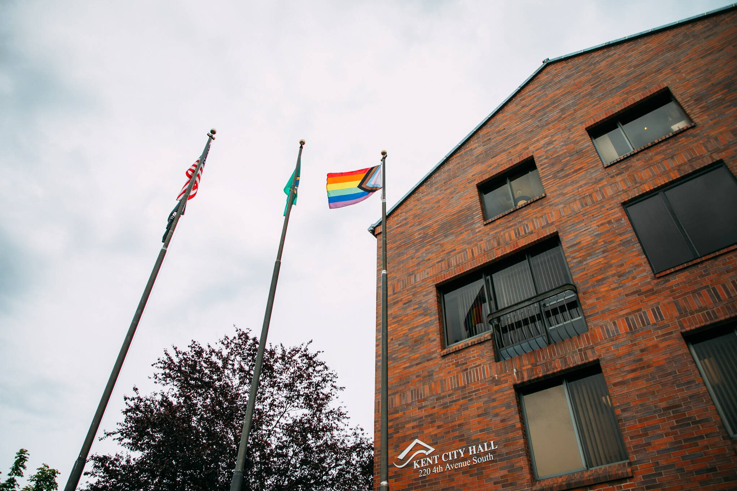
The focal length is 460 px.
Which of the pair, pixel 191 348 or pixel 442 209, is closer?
pixel 442 209

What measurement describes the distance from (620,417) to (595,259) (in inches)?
125

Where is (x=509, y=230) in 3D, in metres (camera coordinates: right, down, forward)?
(3.48, -0.38, 11.33)

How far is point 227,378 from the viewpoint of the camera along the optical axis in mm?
22676

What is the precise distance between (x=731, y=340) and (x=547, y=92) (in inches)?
334

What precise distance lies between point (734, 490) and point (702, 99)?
25.5 feet

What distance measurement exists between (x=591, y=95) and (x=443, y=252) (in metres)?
5.65

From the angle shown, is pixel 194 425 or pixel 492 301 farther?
pixel 194 425

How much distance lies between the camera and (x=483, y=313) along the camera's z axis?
10872 mm

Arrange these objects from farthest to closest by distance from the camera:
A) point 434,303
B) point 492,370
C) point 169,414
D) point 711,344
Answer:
point 169,414, point 434,303, point 492,370, point 711,344

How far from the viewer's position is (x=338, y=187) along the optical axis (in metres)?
12.8

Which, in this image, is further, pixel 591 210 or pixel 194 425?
pixel 194 425

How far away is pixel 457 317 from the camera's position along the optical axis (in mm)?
11340

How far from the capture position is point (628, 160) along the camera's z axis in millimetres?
10229

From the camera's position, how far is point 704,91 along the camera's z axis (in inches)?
391

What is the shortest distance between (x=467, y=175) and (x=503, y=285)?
4.11 metres

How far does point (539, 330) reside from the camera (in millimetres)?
9569

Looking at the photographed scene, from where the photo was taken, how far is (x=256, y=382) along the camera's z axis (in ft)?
28.4

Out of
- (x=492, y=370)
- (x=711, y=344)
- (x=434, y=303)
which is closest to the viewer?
(x=711, y=344)

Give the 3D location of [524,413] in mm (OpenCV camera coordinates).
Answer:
(3011, 3258, 8873)

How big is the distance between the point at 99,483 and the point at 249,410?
15.6m

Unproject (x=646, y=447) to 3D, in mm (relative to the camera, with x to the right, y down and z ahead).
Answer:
(4256, 3088, 7012)

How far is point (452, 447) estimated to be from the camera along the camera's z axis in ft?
29.9
